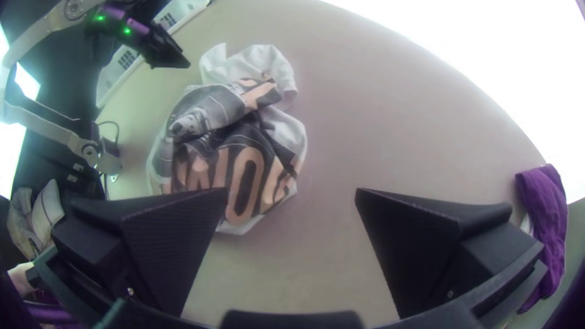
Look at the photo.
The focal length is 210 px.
| depth at the point at <429, 147> | 283 mm |
| closest between the point at <141, 78> and the point at <343, 147> | the point at <343, 147> |
| closer: the point at <241, 271> or the point at <391, 84> | the point at <241, 271> |
| the point at <365, 194> depth estimate | 97 mm |
| the point at <369, 10> depth | 432 mm |
| est. distance the point at <343, 147> to the point at <365, 194> | 216 mm |
| point-to-point distance the point at <391, 84>–the point at <241, 271> | 395 mm |
